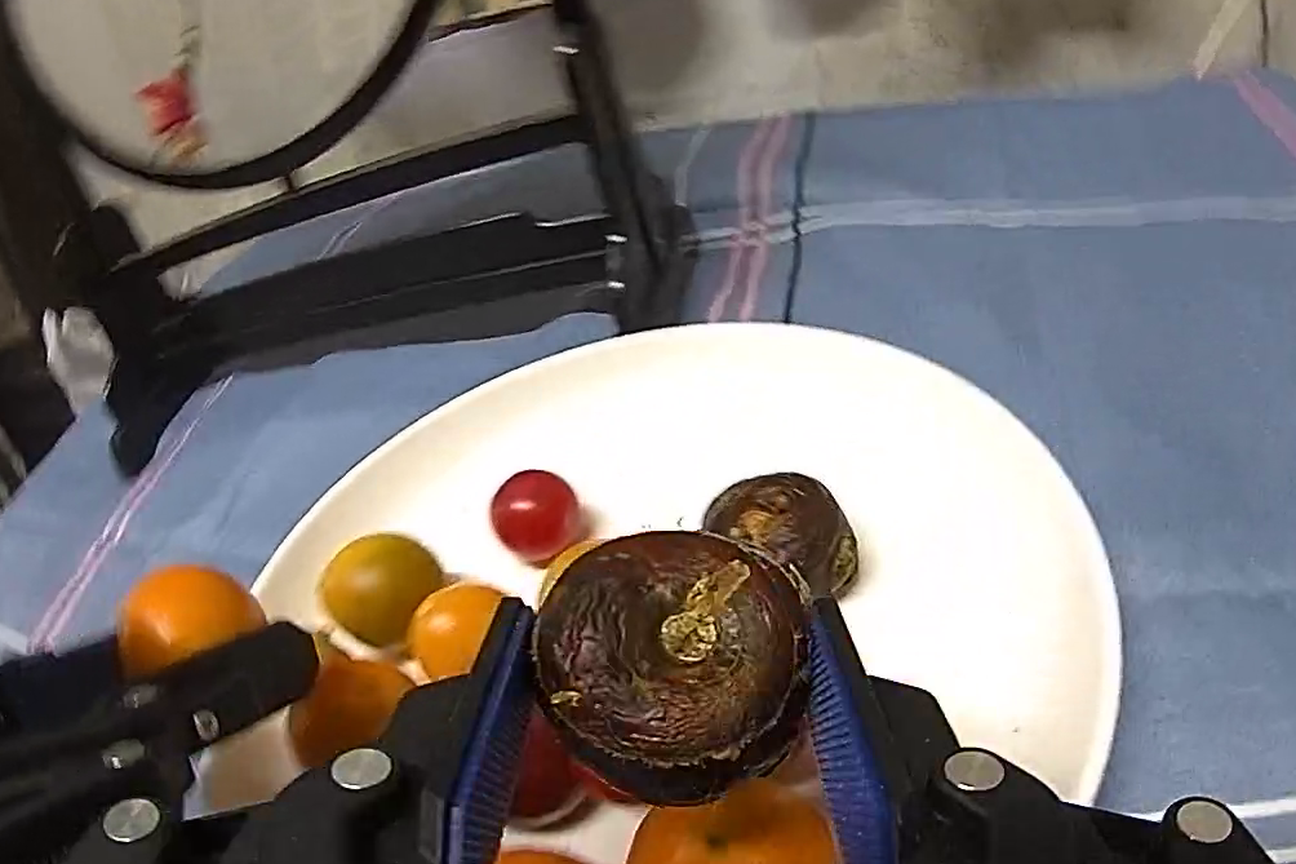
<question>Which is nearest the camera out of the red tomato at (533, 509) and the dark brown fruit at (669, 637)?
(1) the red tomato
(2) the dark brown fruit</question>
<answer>2</answer>
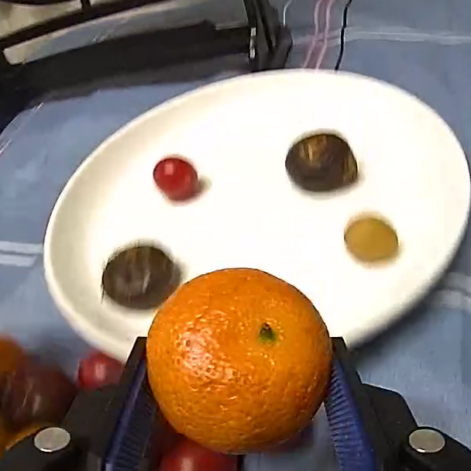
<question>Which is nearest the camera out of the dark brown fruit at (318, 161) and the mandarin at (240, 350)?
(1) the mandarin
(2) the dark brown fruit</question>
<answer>1</answer>
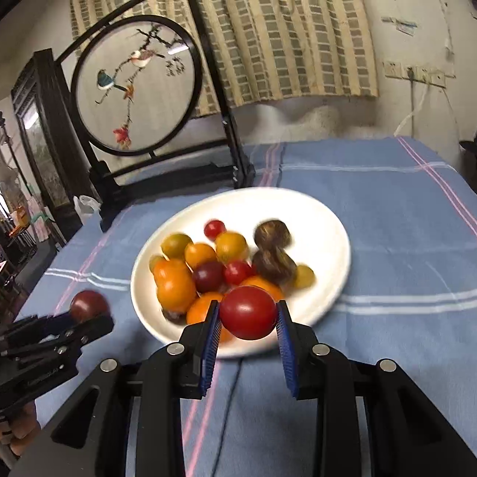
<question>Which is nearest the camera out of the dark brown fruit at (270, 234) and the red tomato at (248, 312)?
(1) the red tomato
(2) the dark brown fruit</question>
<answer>1</answer>
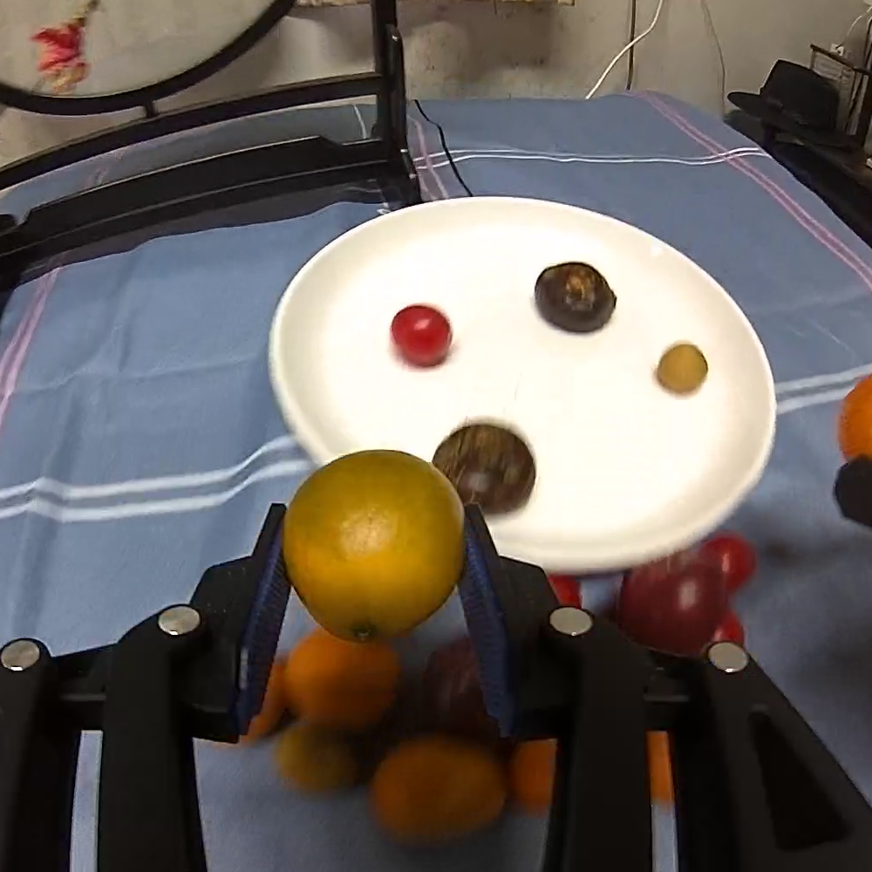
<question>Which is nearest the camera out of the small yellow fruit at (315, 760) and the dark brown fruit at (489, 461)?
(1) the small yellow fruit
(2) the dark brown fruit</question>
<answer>1</answer>
